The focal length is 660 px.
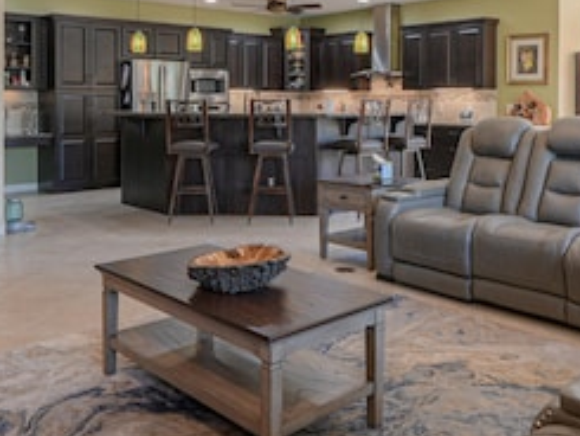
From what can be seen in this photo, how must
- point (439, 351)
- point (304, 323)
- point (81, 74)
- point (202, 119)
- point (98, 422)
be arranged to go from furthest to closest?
point (81, 74) → point (202, 119) → point (439, 351) → point (98, 422) → point (304, 323)

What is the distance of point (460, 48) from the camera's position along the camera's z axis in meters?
8.76

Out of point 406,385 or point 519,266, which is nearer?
point 406,385

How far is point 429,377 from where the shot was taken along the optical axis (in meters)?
3.07

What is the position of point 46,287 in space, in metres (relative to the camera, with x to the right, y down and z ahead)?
(-1.59, 0.43, 4.58)

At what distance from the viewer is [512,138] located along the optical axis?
4345mm

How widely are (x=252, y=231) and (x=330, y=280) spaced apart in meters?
3.57

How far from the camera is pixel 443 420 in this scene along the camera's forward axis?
269 centimetres

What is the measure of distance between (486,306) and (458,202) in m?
0.82

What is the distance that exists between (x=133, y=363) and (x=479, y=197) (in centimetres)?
247

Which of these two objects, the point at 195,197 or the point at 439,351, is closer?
the point at 439,351

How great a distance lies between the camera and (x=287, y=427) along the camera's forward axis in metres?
2.35

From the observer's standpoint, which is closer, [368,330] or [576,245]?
[368,330]

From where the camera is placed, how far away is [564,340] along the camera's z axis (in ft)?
11.5

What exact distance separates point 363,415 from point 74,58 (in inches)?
283

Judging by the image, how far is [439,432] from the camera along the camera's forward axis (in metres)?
2.60

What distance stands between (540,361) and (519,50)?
6.11m

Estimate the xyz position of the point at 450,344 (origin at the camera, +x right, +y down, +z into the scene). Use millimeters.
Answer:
(831, 624, 3454)

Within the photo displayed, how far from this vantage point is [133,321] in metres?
3.91

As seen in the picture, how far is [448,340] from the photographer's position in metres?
3.52

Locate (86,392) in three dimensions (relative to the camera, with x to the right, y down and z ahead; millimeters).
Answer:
(-851, 710, 2999)

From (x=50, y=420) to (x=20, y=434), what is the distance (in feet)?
0.40

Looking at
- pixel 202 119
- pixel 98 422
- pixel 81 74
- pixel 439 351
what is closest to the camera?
pixel 98 422
